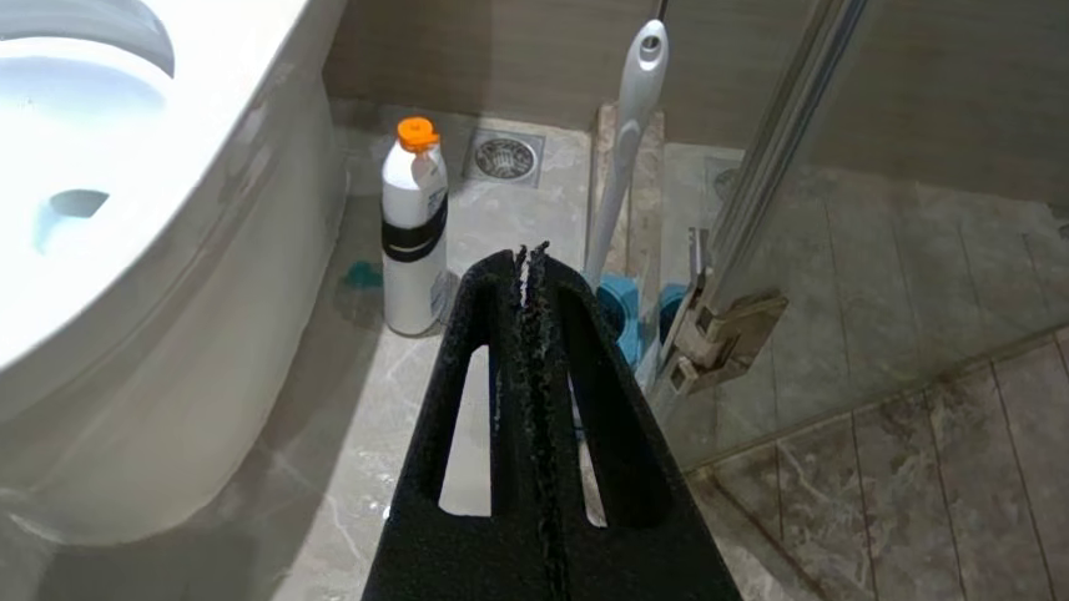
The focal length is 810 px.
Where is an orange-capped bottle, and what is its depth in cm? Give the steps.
Position in the image: (412, 231)
Edges: (381, 227), (447, 224)
Span in pixels = √((447 − 381)² + (227 − 224)²) = 66 px
Physical span ≈ 6.5 cm
Distance from the camera = focal length × physical span / span in pixels = 810 × 6.5 / 66 = 79.8 cm
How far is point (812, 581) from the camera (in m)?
0.703
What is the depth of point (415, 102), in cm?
109.4
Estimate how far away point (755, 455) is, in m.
0.774
